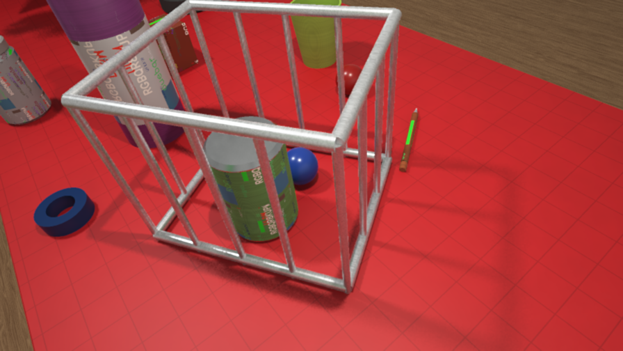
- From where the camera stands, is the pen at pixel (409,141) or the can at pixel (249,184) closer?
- The can
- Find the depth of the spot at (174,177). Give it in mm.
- 422 millimeters
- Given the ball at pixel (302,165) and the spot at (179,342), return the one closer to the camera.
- The spot at (179,342)
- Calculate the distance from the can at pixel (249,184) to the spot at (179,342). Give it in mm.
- 150 millimeters
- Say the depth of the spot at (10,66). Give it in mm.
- 548 millimeters
